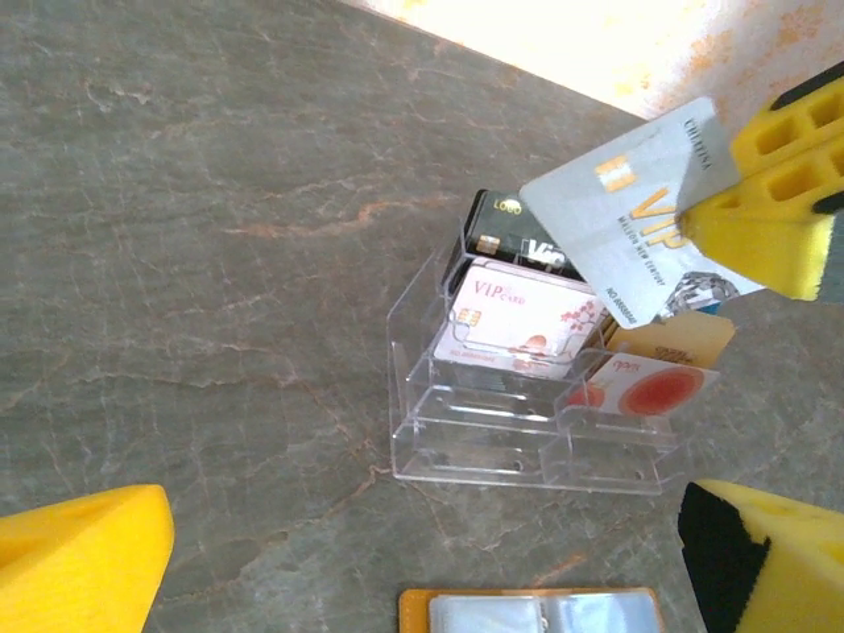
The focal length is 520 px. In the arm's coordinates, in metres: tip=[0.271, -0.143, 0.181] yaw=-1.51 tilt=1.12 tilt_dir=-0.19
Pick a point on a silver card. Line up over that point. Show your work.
Silver card: at (627, 224)
Where the gripper would land: (245, 605)
Offset right in the picture ≈ 0.068 m
Offset up in the picture ≈ 0.092 m
Picture right, in the arm's axes = (cos(yaw), sin(yaw)) = (cos(-1.51), sin(-1.51)) = (0.061, -0.998)
Picture up, in the arm's axes = (-sin(yaw), cos(yaw)) = (0.998, 0.061)
Move = offset right * picture right + offset up * picture up = 0.068 * (0.061, -0.998) + 0.092 * (0.998, 0.061) = (0.096, -0.062) m
Target = tip + move = (0.271, -0.143) + (0.096, -0.062) = (0.367, -0.205) m
Length of the move = sqrt(0.096^2 + (-0.062)^2) = 0.114 m
Lined up before the move (within 0.02 m)? 0.114 >= 0.02, so no
